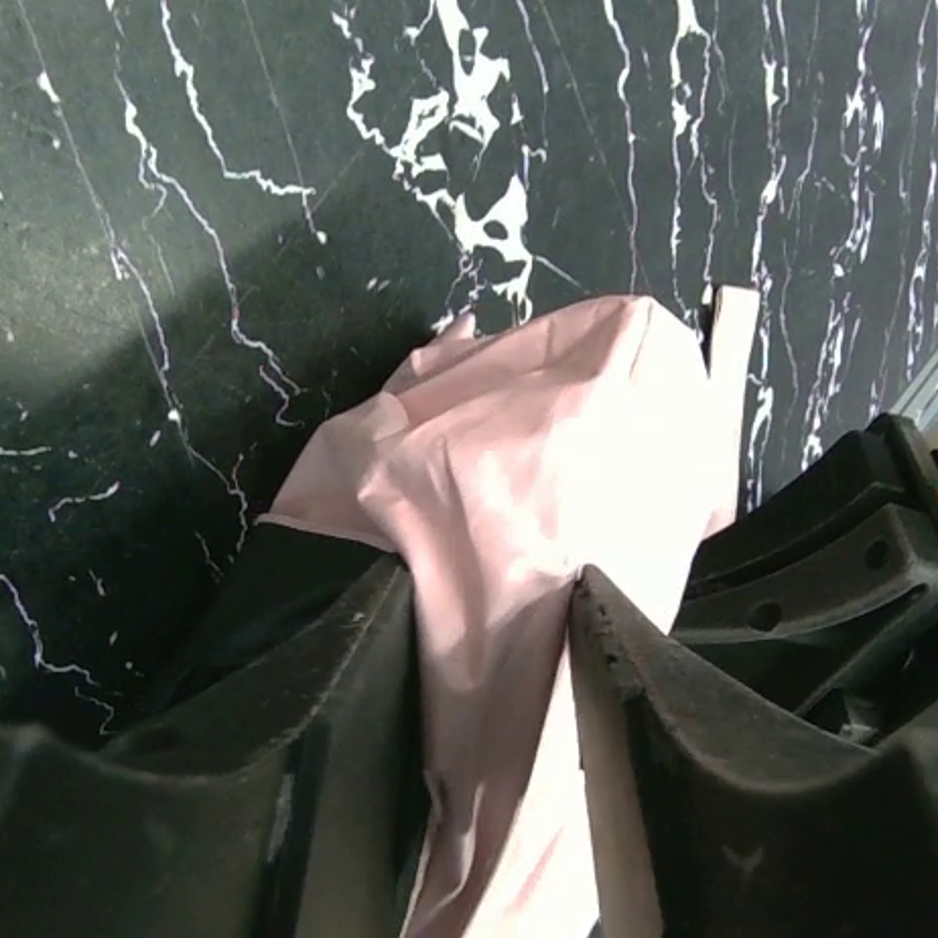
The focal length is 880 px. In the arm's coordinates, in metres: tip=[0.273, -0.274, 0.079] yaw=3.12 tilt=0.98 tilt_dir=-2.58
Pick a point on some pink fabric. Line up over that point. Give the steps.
Pink fabric: at (532, 461)
Spot straight below the gripper: (258, 470)
Gap right in the image ≈ 0.001 m
Gap up in the image ≈ 0.020 m
Image right, in the arm's axes = (cos(yaw), sin(yaw)) = (cos(3.12), sin(3.12)) = (-1.000, 0.022)
Image up, in the arm's axes = (-sin(yaw), cos(yaw)) = (-0.022, -1.000)
Move = gap right × image right + gap up × image up = 0.001 × (-1.000, 0.022) + 0.020 × (-0.022, -1.000) = (-0.001, -0.020) m
New position = tip + move = (0.273, -0.274) + (-0.001, -0.020) = (0.272, -0.294) m
Length of the move = √((-0.001)² + (-0.020)²) = 0.02002 m
Lined up before moving (within 0.02 m)? 0.02002 ≥ 0.02, so no
